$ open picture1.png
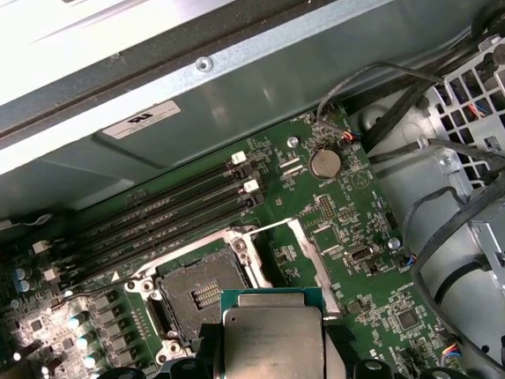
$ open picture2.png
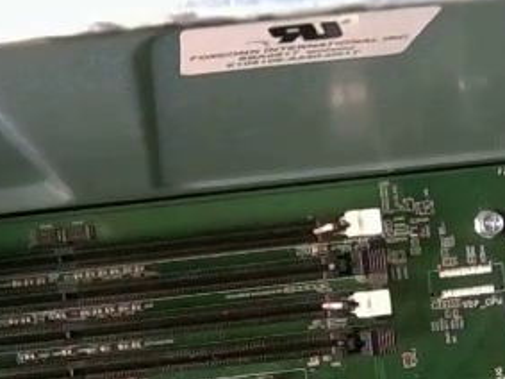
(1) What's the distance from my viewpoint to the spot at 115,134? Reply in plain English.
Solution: I'd estimate 4.9 inches.
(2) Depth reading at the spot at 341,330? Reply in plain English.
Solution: About 7.5 inches from the camera.
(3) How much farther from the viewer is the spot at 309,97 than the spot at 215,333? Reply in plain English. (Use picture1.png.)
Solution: 3.2 inches behind.
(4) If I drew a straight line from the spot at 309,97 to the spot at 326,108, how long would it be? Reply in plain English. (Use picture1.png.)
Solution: Roughly 1.4 inches in a straight line.
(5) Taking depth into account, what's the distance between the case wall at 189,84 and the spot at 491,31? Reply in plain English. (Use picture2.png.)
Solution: My estimate is 1.6 inches.
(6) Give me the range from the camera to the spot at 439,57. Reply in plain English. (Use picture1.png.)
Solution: The camera is 9.3 inches from the spot at 439,57.
